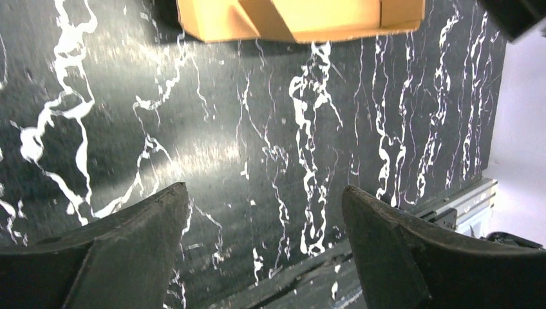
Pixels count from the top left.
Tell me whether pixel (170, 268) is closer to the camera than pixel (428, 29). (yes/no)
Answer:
Yes.
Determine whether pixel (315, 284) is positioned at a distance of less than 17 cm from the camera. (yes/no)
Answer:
No.
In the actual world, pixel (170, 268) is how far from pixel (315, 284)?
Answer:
Best guess: 28.8 cm.
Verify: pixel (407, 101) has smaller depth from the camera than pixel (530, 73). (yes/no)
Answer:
Yes.
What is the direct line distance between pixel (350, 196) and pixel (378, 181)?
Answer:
roughly 28.4 cm
